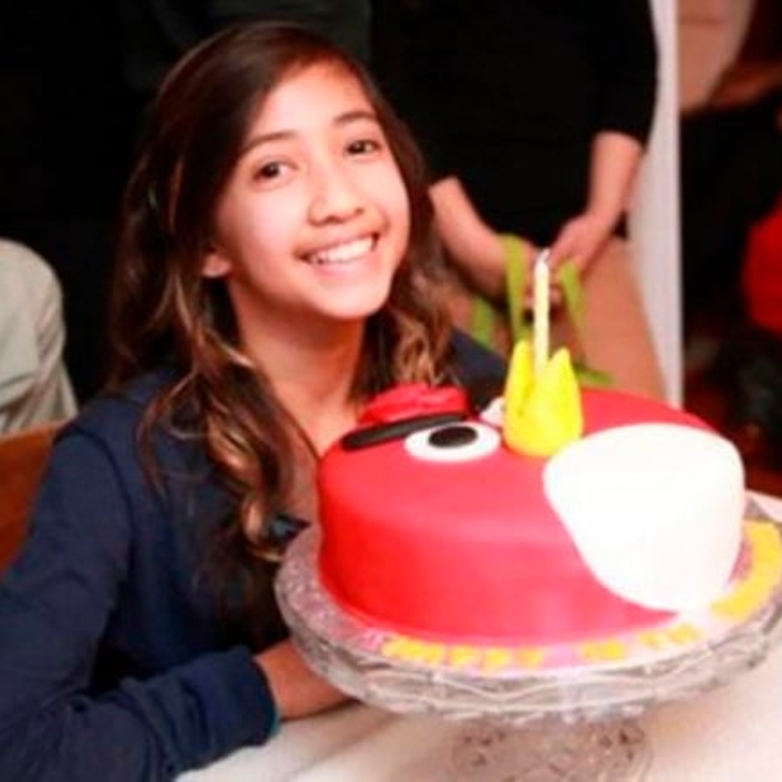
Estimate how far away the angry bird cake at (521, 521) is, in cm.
87.5
